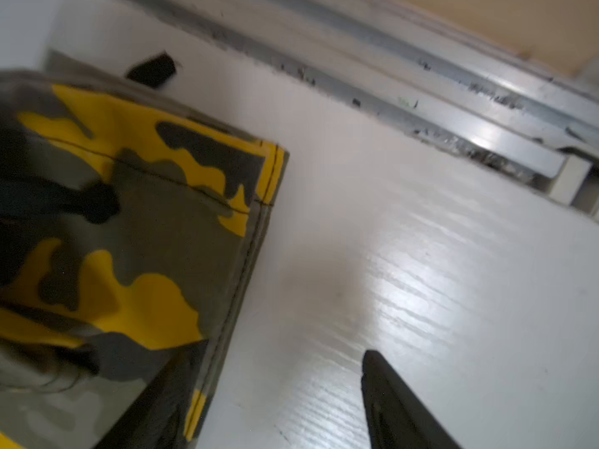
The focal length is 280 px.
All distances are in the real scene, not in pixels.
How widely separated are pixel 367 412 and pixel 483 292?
58 mm

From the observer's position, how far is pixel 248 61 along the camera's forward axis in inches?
4.11

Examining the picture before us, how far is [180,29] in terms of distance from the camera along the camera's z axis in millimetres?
103

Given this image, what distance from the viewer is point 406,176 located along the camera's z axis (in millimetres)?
107

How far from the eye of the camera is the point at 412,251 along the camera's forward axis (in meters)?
0.110

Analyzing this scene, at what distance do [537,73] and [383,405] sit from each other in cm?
16.4

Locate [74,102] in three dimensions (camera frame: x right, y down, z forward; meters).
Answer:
(-0.064, -0.033, 0.072)

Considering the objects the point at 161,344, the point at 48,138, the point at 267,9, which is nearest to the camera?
the point at 48,138

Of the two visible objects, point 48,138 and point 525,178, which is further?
point 525,178

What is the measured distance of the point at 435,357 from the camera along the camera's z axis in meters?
0.113

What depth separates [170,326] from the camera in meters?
0.099

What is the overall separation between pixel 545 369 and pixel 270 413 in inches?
4.00

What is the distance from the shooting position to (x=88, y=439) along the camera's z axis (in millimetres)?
112

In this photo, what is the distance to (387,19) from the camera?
0.147 m

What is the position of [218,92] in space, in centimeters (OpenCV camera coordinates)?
(-3.2, -4.8, 10.5)

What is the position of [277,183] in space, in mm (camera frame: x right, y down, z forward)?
(-9, -15, 105)

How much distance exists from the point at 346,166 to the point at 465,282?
58 mm

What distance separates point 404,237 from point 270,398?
0.079 meters

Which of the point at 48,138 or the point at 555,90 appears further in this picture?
the point at 555,90

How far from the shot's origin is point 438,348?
4.44 inches

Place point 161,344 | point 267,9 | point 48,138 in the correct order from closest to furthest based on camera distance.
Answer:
point 48,138
point 161,344
point 267,9

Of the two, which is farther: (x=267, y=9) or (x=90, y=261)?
(x=267, y=9)

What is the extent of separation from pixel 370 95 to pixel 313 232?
0.202ft
